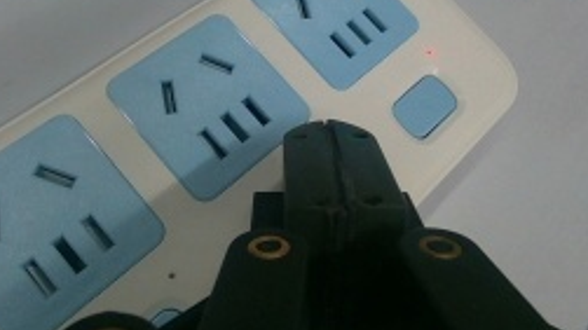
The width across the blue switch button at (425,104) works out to 1 cm.
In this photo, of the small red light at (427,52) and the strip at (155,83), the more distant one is the small red light.
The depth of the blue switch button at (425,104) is 13 cm.
